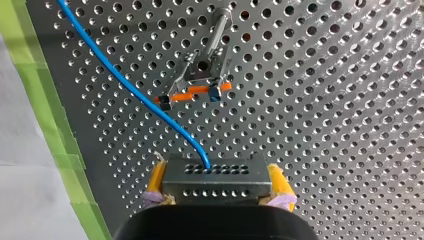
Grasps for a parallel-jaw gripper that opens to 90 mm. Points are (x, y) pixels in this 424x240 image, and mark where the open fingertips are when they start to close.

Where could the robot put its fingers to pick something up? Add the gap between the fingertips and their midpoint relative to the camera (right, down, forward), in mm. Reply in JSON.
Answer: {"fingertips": [[193, 46], [207, 100]], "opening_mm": 32, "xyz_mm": [-7, -30, 170]}

